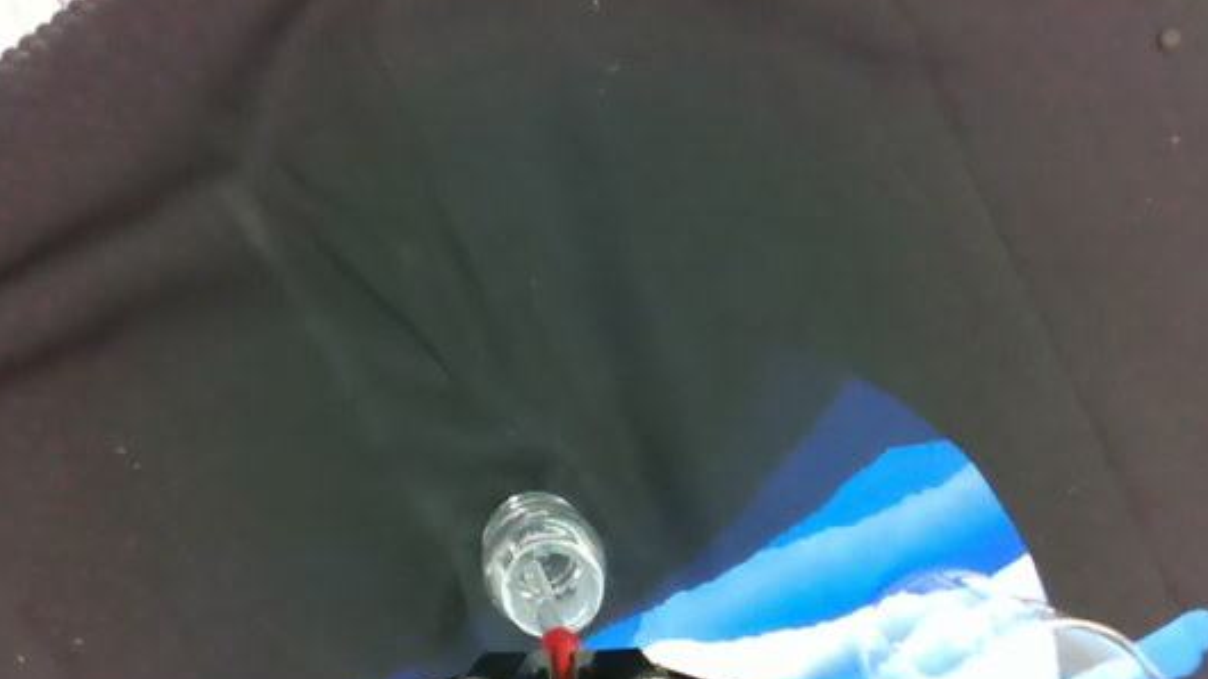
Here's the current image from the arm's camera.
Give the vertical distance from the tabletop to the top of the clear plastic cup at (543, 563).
It reaches 74 mm.

